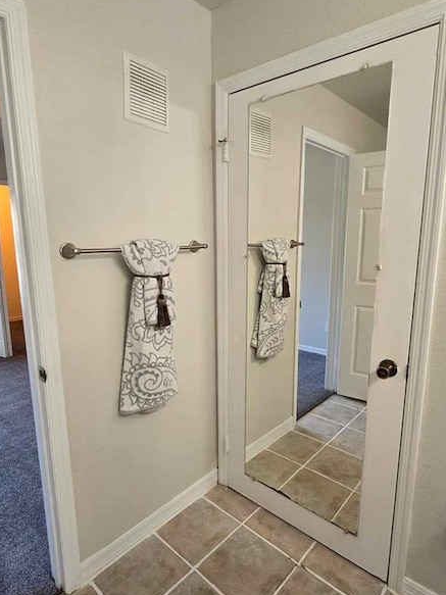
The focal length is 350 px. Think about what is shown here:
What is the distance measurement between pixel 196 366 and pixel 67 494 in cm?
75

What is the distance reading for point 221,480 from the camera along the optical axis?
2012mm

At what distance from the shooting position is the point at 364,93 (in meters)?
1.24

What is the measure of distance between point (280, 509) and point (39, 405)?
1.25 metres

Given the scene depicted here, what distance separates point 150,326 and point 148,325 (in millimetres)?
11

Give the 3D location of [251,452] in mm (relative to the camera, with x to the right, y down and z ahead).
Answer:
(158, 832, 1868)

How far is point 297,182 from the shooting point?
1585 millimetres

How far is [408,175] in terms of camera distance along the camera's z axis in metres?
1.13

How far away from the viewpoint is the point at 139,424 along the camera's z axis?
1592 mm

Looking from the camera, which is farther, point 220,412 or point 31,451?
point 31,451

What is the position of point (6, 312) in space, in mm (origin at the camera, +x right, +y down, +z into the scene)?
(-2489, 174, 4091)

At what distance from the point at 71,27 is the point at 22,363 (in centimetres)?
368

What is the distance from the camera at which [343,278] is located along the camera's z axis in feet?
4.85

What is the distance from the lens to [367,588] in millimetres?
1399

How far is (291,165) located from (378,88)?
1.57 feet

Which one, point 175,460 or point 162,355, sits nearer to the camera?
point 162,355

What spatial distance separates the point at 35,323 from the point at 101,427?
0.53m

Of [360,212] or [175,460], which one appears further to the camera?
[175,460]

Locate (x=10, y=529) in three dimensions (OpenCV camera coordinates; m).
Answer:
(-1.05, 1.15, 1.78)

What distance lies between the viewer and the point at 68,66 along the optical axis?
1.21 metres

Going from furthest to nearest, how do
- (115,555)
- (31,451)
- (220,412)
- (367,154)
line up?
(31,451), (220,412), (115,555), (367,154)

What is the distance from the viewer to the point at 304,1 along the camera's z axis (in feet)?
4.27

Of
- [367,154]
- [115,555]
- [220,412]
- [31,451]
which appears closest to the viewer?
[367,154]
